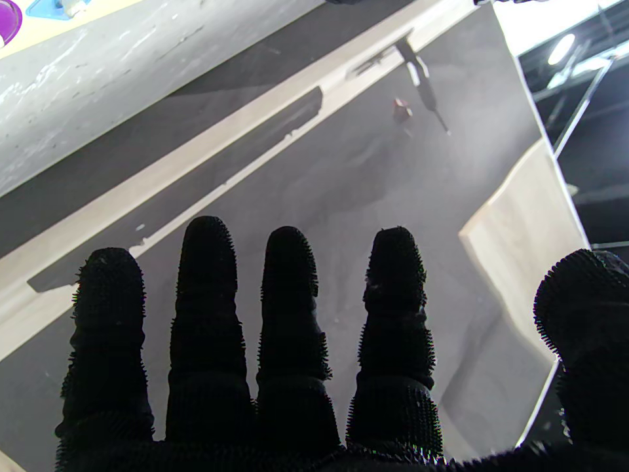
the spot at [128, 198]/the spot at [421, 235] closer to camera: The spot at [128, 198]
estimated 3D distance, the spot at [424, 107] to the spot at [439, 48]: 171 mm
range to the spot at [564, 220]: 1243 mm
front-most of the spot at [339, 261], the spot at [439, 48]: The spot at [339, 261]
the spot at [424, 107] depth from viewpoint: 874 mm
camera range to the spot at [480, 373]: 962 mm
